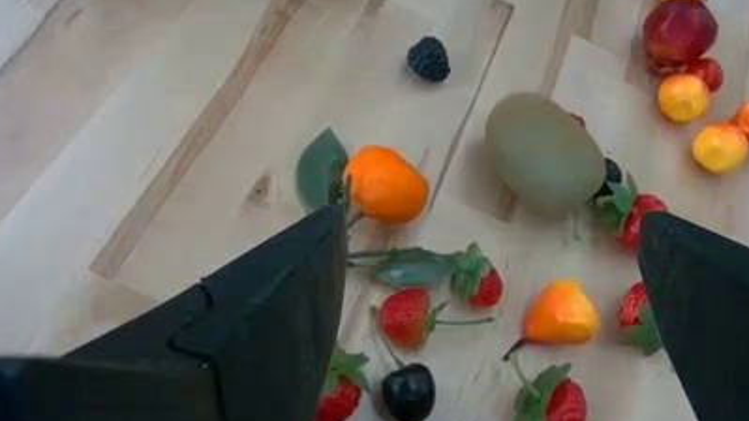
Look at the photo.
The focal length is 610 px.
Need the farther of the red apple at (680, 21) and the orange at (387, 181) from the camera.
The red apple.
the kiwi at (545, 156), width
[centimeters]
7.2 centimeters.
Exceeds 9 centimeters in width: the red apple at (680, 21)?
No.
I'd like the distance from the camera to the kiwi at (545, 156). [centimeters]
31.7 centimeters.
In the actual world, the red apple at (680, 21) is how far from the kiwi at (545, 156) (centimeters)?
16.0 centimeters.
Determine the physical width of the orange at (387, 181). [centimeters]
4.1 centimeters.
